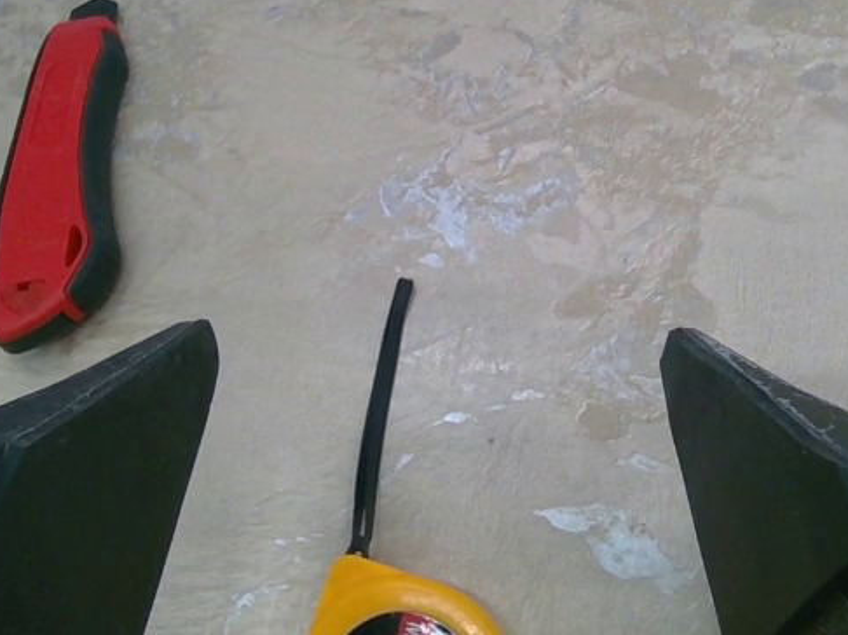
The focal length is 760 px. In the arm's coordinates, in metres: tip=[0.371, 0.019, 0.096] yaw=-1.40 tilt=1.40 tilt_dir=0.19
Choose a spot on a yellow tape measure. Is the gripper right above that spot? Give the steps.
Yellow tape measure: at (379, 600)
Spot straight below the gripper: (477, 455)
Offset right in the image ≈ -0.022 m
Offset up in the image ≈ -0.040 m
Image right, in the arm's axes = (cos(yaw), sin(yaw)) = (cos(-1.40), sin(-1.40)) = (0.170, -0.985)
Image up, in the arm's axes = (-sin(yaw), cos(yaw)) = (0.985, 0.170)
Move = offset right × image right + offset up × image up = -0.022 × (0.170, -0.985) + (-0.040) × (0.985, 0.170) = (-0.043, 0.015) m
Goal = tip + move = (0.371, 0.019) + (-0.043, 0.015) = (0.328, 0.034) m
Length of the move = √((-0.043)² + 0.015²) = 0.046 m
Lined up (within 0.02 m)? 0.046 ≥ 0.02, so no
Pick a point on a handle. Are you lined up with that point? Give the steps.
Handle: at (49, 243)
Spot straight below the gripper: (477, 455)
Offset right in the image ≈ -0.137 m
Offset up in the image ≈ 0.065 m
Image right, in the arm's axes = (cos(yaw), sin(yaw)) = (cos(-1.40), sin(-1.40)) = (0.170, -0.985)
Image up, in the arm's axes = (-sin(yaw), cos(yaw)) = (0.985, 0.170)
Move = offset right × image right + offset up × image up = -0.137 × (0.170, -0.985) + 0.065 × (0.985, 0.170) = (0.041, 0.146) m
Goal = tip + move = (0.371, 0.019) + (0.041, 0.146) = (0.412, 0.165) m
Length of the move = √(0.041² + 0.146²) = 0.152 m
Lined up (within 0.02 m)? 0.152 ≥ 0.02, so no
